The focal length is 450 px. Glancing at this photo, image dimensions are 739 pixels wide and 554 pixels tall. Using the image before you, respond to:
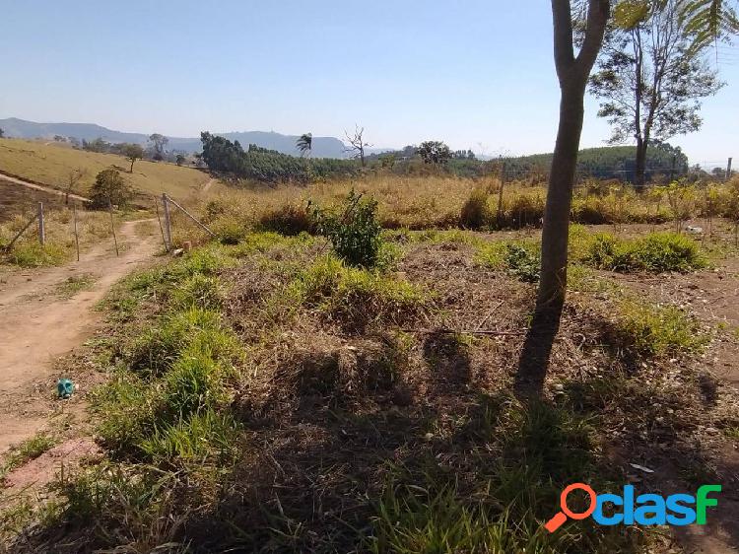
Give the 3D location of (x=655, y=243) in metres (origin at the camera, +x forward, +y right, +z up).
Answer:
(6.25, 3.94, 0.45)

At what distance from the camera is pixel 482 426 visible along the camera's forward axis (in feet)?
9.30

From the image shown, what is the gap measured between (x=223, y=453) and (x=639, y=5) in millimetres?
4781

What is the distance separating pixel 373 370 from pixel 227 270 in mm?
3479

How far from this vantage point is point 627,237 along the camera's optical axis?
7895mm

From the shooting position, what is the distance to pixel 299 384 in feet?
11.3

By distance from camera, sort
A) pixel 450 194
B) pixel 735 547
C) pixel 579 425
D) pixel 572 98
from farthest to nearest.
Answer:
1. pixel 450 194
2. pixel 572 98
3. pixel 579 425
4. pixel 735 547

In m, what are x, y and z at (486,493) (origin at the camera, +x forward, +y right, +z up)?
(2.17, 0.56, -1.03)

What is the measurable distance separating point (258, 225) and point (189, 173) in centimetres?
5501

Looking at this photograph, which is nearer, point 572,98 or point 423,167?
point 572,98

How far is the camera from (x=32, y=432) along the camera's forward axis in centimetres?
331

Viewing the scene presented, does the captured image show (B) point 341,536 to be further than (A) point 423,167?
No

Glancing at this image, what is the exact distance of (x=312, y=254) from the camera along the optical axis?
262 inches

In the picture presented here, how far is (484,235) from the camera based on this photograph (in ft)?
30.6

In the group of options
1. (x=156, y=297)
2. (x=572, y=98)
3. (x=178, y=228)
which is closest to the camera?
(x=572, y=98)

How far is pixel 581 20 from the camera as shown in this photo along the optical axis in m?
4.13

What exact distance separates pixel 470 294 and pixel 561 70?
2.28 metres

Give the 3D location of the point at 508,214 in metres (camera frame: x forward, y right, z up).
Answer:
(10.30, 3.16, 1.42)

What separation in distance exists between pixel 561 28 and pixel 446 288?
2.68m

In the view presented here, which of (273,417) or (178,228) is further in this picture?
(178,228)

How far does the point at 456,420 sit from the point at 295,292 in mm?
2500

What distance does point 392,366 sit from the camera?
3.55 m

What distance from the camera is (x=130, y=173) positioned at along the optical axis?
46.8 metres
